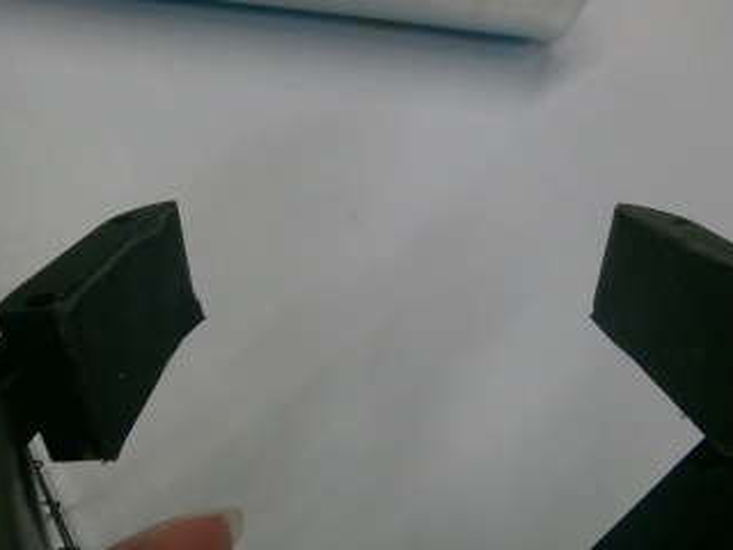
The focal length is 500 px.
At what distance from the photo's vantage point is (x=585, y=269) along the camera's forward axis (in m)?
0.182

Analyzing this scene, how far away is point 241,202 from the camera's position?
183 mm

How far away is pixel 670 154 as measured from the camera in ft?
0.676

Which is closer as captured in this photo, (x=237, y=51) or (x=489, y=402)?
(x=489, y=402)

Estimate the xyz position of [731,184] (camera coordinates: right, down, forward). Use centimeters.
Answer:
(15.0, -3.7, 20.3)

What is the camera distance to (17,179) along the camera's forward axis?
18.0 cm

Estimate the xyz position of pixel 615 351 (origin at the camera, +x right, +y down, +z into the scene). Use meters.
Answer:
(0.086, 0.026, 0.171)

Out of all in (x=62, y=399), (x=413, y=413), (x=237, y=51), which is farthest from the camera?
(x=237, y=51)

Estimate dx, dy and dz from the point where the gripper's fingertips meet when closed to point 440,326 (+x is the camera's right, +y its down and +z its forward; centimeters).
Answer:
(2.1, 2.2, 6.2)

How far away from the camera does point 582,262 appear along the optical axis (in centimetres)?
18.3

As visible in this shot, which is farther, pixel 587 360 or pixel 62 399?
pixel 587 360

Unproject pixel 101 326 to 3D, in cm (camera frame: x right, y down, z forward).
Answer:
(-4.0, 0.8, 7.4)

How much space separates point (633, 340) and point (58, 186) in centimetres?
18.9

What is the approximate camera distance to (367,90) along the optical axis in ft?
0.682

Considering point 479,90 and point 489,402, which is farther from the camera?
point 479,90

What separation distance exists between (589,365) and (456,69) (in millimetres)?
134

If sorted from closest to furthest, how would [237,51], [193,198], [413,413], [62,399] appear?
[62,399] → [413,413] → [193,198] → [237,51]

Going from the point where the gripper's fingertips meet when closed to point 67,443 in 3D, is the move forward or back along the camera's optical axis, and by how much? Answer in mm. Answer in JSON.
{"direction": "back", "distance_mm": 34}

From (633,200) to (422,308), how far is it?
9.8 cm

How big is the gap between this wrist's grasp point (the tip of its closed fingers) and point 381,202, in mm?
83

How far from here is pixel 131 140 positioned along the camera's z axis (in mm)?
190

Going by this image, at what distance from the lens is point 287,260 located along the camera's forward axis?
6.90 inches

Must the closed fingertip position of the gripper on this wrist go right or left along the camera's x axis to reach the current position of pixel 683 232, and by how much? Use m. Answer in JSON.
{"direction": "right", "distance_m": 0.048}

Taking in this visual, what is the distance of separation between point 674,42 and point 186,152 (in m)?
0.227

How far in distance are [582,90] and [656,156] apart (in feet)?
0.139

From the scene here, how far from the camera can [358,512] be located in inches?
5.74

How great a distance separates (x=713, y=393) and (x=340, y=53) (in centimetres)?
19.2
